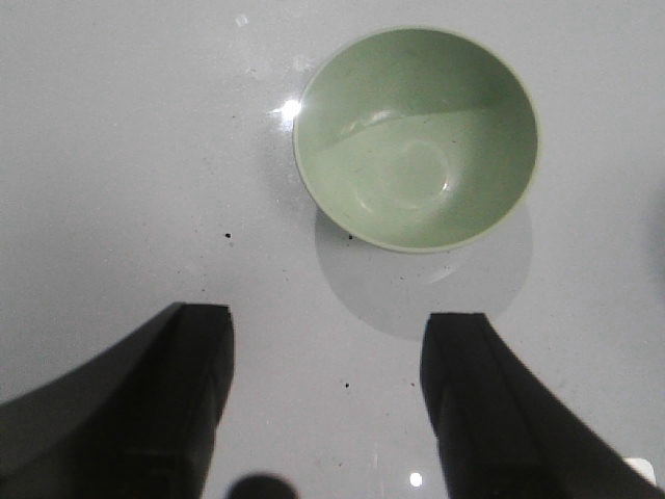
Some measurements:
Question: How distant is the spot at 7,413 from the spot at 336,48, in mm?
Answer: 338mm.

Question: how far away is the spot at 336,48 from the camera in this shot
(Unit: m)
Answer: 0.369m.

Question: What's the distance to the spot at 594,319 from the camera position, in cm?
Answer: 30.6cm.

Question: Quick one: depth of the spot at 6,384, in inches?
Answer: 12.2in.

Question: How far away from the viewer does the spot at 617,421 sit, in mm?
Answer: 289mm.

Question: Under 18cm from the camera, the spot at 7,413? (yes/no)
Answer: Yes.

